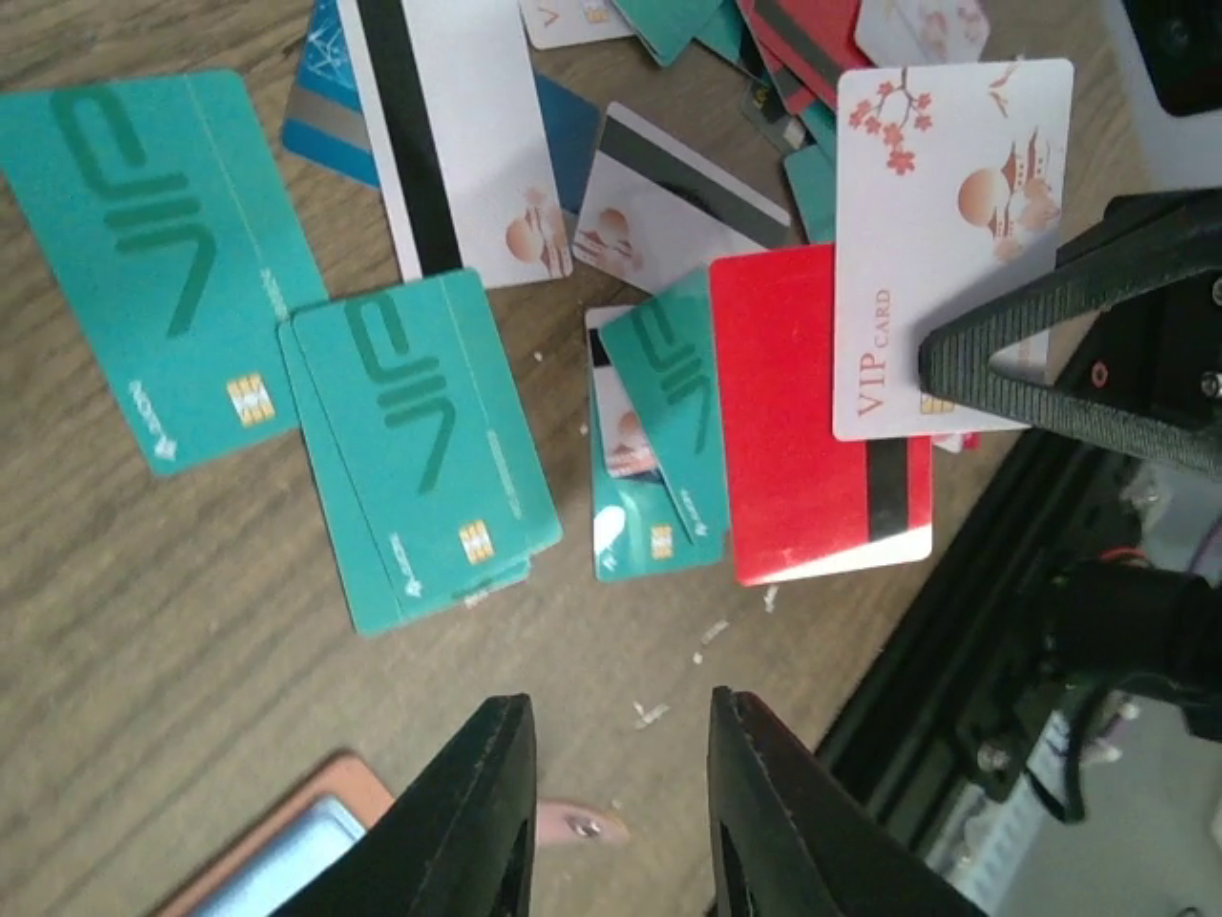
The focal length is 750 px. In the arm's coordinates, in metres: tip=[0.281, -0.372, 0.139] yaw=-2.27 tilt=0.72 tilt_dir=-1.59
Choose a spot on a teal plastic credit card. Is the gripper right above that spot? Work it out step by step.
Teal plastic credit card: pixel (413, 421)
Where the gripper would land: (359, 594)
Error right in the image ≈ 0.015 m
Error up in the image ≈ 0.046 m
Image right, in the arm's axes = (cos(yaw), sin(yaw)) = (cos(-2.27), sin(-2.27)) = (-0.644, -0.765)
Image up, in the arm's axes = (-sin(yaw), cos(yaw)) = (0.765, -0.644)
Move = error right × image right + error up × image up = 0.015 × (-0.644, -0.765) + 0.046 × (0.765, -0.644) = (0.026, -0.041) m
Target = tip + move = (0.281, -0.372) + (0.026, -0.041) = (0.307, -0.413) m
Length of the move = √(0.026² + (-0.041)²) = 0.049 m
Lined up (within 0.02 m)? 0.049 ≥ 0.02, so no
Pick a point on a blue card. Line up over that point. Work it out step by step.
Blue card: pixel (325, 123)
Where the gripper would land: (359, 594)
Error right in the image ≈ -0.008 m
Error up in the image ≈ 0.123 m
Image right, in the arm's axes = (cos(yaw), sin(yaw)) = (cos(-2.27), sin(-2.27)) = (-0.644, -0.765)
Image up, in the arm's axes = (-sin(yaw), cos(yaw)) = (0.765, -0.644)
Move = error right × image right + error up × image up = -0.008 × (-0.644, -0.765) + 0.123 × (0.765, -0.644) = (0.099, -0.073) m
Target = tip + move = (0.281, -0.372) + (0.099, -0.073) = (0.380, -0.445) m
Length of the move = √(0.099² + (-0.073)²) = 0.123 m
Lined up before moving (within 0.02 m)? 0.123 ≥ 0.02, so no
